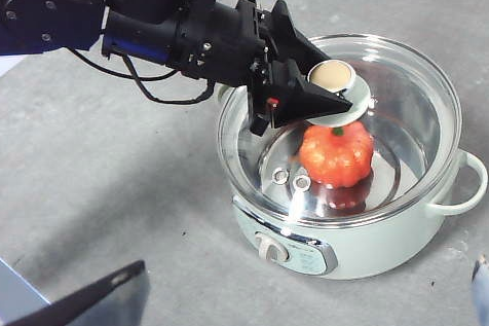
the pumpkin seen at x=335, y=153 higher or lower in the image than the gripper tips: Higher
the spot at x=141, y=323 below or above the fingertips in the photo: Below
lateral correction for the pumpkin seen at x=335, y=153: Right
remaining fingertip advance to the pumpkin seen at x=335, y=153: 35 cm
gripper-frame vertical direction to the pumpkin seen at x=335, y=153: Down
